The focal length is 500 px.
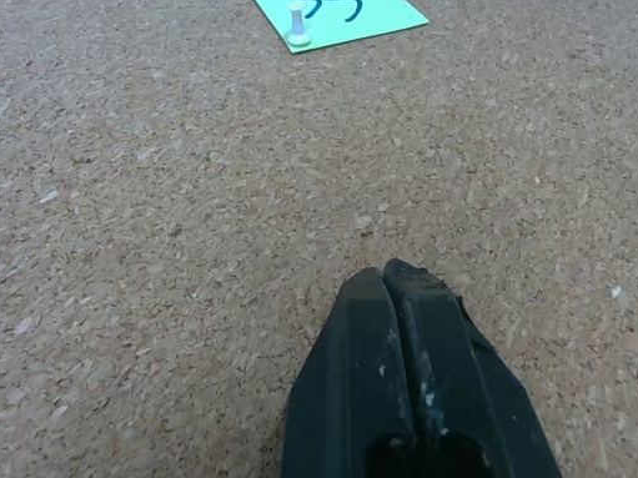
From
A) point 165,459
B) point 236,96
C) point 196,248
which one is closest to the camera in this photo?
point 165,459

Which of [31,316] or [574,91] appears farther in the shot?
[574,91]

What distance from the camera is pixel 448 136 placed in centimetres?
13.5

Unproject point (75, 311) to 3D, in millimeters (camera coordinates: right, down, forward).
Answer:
(-50, 15, 104)

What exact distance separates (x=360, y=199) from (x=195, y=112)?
0.186ft

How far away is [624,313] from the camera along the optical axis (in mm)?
101

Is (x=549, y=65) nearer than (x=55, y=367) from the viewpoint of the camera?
No

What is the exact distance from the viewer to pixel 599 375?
3.65 inches

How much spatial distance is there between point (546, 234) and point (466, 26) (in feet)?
0.31

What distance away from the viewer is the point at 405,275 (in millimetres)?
93

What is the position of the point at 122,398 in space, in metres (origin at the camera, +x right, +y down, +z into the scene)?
(-0.036, 0.030, 0.093)

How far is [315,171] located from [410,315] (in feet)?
0.20

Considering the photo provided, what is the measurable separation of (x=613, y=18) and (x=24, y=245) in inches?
8.02

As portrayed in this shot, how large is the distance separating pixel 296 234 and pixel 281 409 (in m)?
0.04

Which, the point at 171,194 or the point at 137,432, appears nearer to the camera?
the point at 137,432

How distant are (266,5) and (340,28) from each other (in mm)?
31

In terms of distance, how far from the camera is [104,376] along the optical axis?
9.5 cm

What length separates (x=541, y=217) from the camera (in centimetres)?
11.7

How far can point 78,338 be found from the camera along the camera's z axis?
0.10 metres

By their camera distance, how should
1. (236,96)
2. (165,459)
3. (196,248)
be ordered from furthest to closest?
(236,96) → (196,248) → (165,459)

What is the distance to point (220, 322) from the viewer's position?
0.10 m

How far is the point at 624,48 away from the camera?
6.39 inches

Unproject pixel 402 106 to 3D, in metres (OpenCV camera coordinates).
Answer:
(0.025, -0.039, 0.144)
